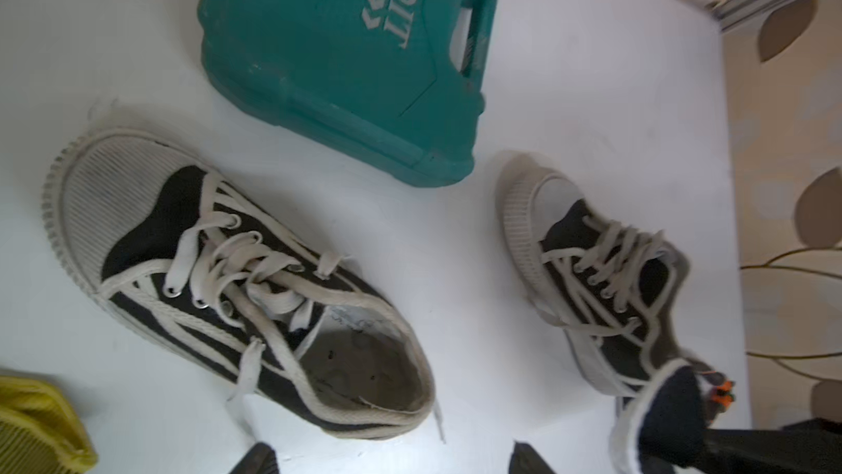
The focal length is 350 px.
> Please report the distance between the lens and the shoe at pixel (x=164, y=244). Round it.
Its depth is about 18 centimeters.
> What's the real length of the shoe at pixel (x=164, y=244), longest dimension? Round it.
It comes to about 22 centimeters.
